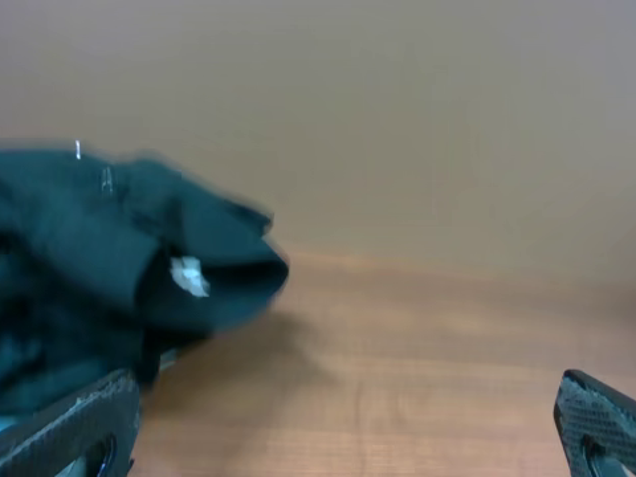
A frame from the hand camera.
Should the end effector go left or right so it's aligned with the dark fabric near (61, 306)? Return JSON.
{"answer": "left"}
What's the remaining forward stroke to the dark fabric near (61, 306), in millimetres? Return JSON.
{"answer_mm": 136}
